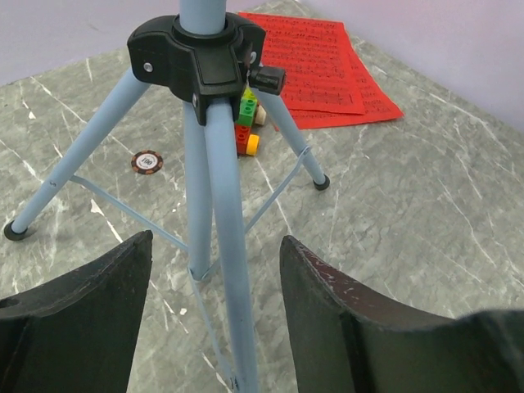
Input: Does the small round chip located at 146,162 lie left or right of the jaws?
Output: Left.
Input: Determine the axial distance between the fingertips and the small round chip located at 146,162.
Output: About 0.243 m.
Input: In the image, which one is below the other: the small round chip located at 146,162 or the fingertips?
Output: The fingertips.
